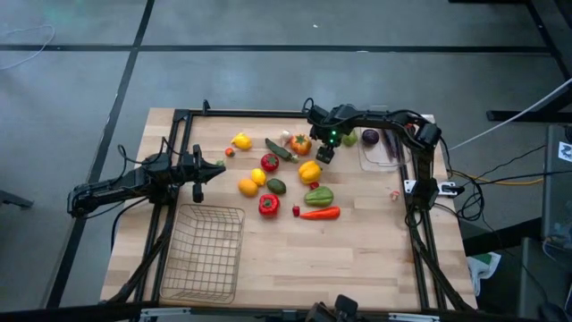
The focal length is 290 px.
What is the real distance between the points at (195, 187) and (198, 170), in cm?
7.7
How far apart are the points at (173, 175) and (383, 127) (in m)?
0.633
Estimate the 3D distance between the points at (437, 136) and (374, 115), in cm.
17.1
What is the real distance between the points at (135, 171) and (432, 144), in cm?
84.4
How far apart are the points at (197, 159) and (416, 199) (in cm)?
72.7
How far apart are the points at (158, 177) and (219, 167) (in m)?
0.181
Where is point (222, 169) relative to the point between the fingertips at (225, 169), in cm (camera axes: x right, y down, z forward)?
-0.7, 0.0, -0.7
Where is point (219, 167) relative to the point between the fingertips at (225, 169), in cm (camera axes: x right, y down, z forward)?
-1.8, -0.6, -0.8
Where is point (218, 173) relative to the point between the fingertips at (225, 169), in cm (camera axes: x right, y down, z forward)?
-2.0, 1.1, -1.3
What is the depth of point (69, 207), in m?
0.885
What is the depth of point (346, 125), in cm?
86.2
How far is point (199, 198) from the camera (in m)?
0.853
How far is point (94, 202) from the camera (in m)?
0.904
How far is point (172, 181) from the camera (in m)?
0.874
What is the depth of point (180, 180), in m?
0.877
